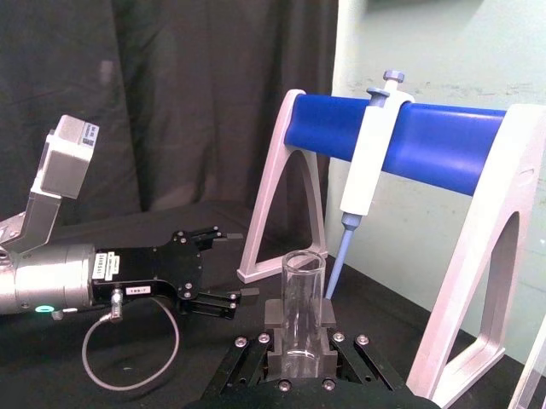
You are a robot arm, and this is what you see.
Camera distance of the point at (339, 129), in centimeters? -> 39
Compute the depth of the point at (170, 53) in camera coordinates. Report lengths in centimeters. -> 67
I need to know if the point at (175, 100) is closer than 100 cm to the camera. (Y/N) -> Y
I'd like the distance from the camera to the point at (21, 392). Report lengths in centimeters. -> 32
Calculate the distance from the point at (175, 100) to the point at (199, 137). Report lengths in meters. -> 0.09
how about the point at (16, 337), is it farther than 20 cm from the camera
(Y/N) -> Y
